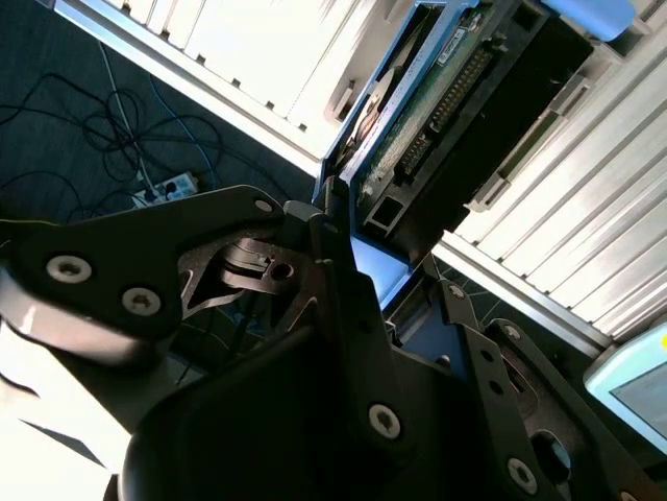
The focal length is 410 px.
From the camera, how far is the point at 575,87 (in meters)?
0.37

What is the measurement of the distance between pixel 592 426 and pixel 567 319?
0.50 m

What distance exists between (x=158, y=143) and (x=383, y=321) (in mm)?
1389

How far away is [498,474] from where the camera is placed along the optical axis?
71 millimetres

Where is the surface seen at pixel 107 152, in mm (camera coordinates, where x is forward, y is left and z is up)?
(1332, 730, 309)

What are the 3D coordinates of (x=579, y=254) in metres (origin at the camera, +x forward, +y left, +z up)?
(0.482, -0.292, -0.007)

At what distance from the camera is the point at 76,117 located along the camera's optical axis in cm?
128.1

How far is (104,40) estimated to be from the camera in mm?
402

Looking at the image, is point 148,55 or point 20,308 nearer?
point 20,308

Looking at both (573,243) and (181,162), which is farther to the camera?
(181,162)

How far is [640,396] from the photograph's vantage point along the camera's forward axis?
53.8 cm

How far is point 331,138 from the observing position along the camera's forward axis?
0.44 meters

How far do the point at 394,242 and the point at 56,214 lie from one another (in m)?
1.66

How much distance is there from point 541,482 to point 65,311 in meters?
0.09

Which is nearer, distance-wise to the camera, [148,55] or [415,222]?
[415,222]

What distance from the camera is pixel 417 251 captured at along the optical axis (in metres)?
0.14

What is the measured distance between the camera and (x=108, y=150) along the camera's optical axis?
1330mm

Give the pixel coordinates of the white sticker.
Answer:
(451,46)
